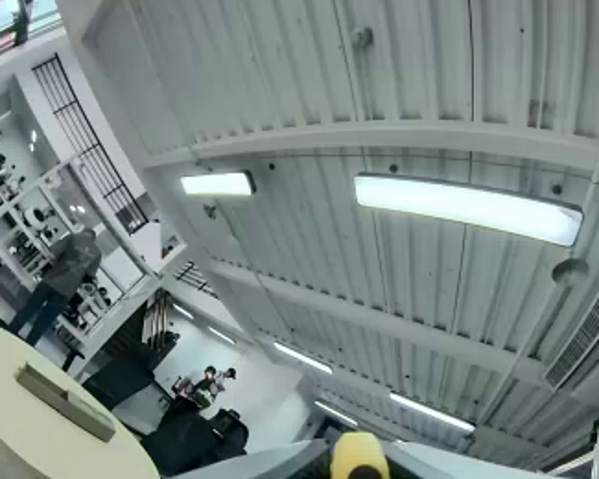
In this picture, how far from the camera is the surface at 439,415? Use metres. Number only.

2.838

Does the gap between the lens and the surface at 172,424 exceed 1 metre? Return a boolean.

True

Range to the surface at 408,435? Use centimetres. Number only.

476.9

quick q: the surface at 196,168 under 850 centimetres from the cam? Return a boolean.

True

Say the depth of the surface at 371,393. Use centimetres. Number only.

435.9

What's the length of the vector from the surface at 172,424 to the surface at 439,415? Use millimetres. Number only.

3151

